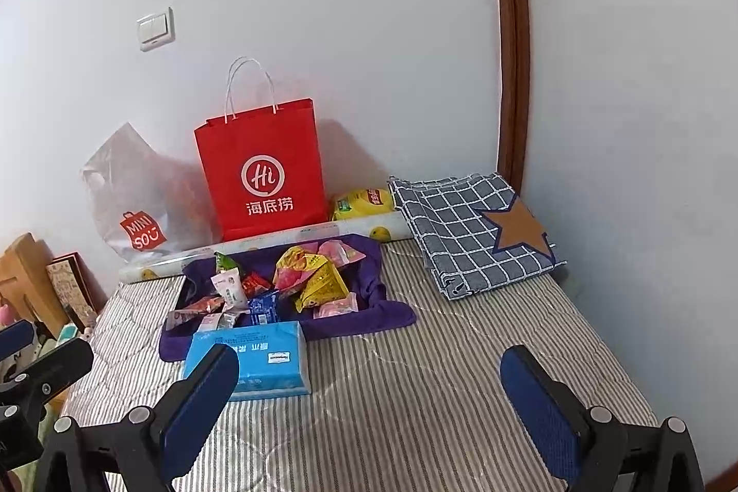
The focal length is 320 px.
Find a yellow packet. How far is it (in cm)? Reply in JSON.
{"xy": [324, 288], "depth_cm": 46.9}
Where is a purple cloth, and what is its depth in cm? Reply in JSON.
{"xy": [379, 313], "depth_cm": 44.0}
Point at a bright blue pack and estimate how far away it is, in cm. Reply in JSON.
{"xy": [270, 350], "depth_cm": 35.5}
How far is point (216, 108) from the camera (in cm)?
57.5
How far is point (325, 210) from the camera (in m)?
0.63
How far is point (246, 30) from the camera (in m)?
0.49
